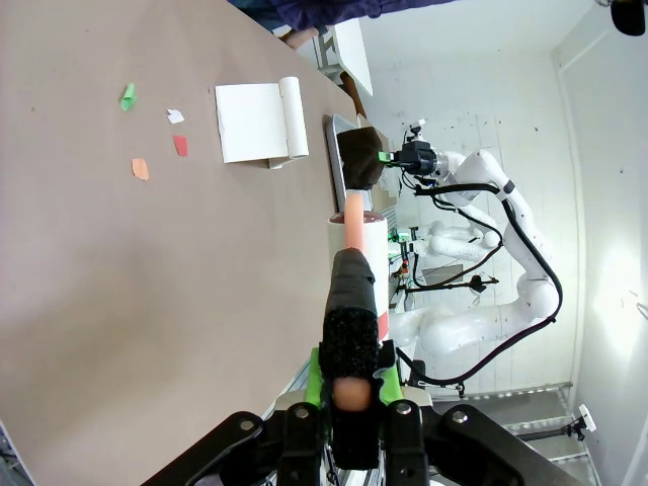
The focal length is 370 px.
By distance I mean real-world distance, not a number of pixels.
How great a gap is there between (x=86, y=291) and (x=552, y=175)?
4.100 meters

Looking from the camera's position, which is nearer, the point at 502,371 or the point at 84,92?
the point at 84,92

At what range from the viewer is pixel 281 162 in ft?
1.809

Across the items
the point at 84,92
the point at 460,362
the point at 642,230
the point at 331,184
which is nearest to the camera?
the point at 84,92

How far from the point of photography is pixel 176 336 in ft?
1.101

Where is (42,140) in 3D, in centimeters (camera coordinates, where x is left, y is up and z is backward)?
(20.6, 7.9, -20.4)

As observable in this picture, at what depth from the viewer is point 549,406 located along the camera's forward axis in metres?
3.480

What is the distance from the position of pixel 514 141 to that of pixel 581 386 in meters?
2.819

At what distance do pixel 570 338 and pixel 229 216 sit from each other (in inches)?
172.91

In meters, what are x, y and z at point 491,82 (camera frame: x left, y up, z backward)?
(-1.776, 1.762, -3.362)

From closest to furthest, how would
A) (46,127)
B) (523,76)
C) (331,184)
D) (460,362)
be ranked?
(46,127), (331,184), (523,76), (460,362)

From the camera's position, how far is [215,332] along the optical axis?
1.295ft

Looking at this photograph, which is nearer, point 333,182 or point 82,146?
point 82,146

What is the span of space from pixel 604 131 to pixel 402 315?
2897mm

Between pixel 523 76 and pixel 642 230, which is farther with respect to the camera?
pixel 523 76

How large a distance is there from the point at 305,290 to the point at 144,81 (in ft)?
1.462

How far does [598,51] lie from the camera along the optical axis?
218.8cm

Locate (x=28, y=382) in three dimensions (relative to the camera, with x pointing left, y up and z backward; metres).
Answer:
(0.199, -0.090, -0.178)

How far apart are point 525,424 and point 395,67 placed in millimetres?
4178

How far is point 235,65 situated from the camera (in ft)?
1.571

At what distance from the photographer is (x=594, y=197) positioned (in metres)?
2.885

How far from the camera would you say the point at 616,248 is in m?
2.546

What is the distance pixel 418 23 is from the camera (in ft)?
9.331
